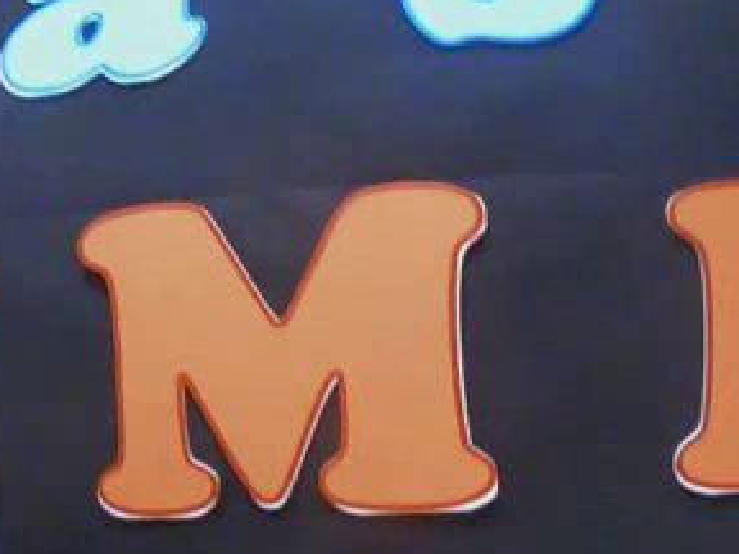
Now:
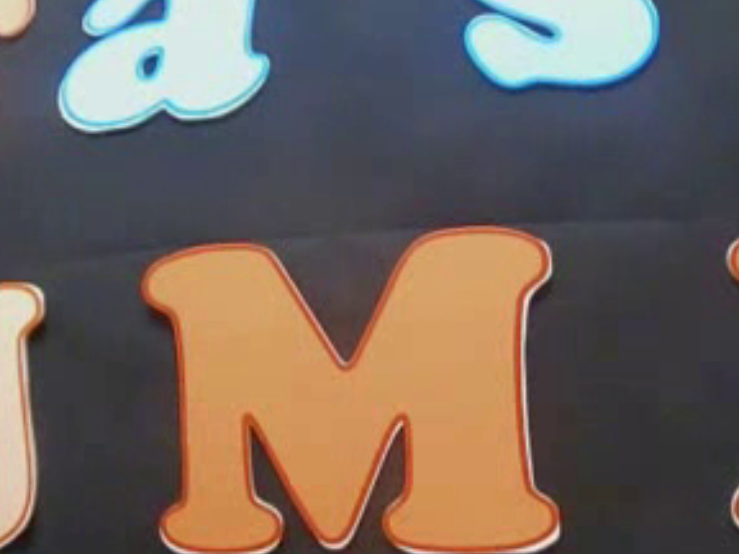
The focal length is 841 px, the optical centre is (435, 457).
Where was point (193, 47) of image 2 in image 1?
[132, 12]
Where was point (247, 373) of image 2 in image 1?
[182, 332]
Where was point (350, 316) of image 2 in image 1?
[284, 273]
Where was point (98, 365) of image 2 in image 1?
[35, 328]
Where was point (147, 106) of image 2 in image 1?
[85, 71]
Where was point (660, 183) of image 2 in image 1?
[598, 138]
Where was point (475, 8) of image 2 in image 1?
out of view
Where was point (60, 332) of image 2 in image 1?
out of view
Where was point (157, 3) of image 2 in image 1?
out of view
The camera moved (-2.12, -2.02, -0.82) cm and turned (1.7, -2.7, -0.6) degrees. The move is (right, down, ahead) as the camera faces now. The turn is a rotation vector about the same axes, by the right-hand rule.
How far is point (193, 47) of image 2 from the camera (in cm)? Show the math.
Same point in image 1: (132, 12)
Lens distortion: too large to triangulate
Depth by eye ~ 70.9 cm
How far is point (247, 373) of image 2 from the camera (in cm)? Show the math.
Same point in image 1: (182, 332)
Lens distortion: too large to triangulate
Depth by eye ~ 73.0 cm
